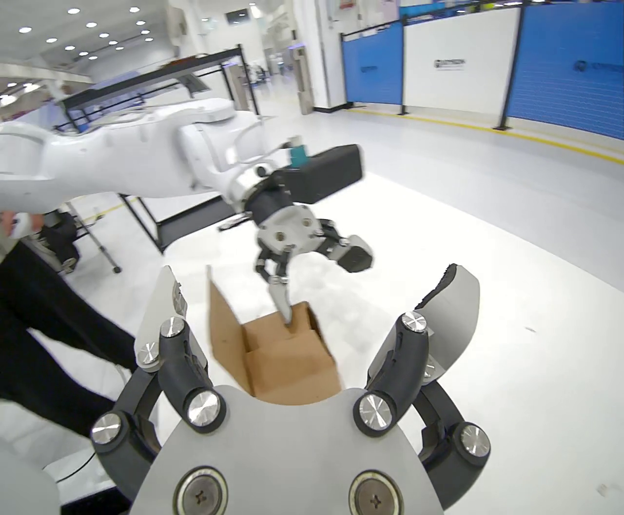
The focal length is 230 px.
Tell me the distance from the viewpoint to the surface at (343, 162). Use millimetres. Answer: 187 millimetres
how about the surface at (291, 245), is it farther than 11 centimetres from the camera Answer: Yes
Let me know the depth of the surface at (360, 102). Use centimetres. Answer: 367.6 centimetres
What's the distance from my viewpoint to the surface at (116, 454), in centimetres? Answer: 6.0 centimetres
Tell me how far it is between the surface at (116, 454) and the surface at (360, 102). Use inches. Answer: 181.3 inches
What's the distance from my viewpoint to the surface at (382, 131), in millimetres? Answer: 2908 millimetres
